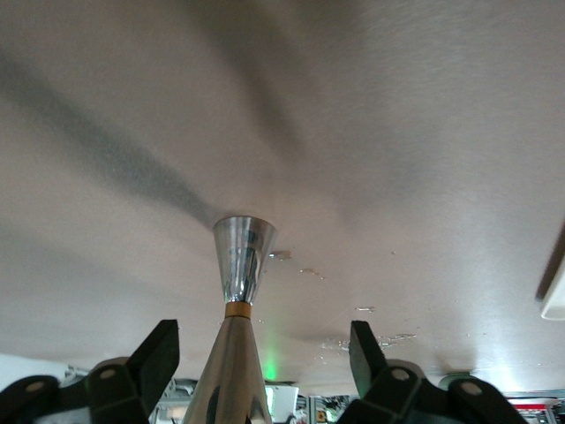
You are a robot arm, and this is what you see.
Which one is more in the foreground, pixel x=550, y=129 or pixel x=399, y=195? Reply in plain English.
Pixel x=550, y=129.
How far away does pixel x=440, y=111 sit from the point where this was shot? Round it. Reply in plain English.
The depth is 5 inches.
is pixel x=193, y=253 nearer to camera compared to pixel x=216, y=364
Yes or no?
no
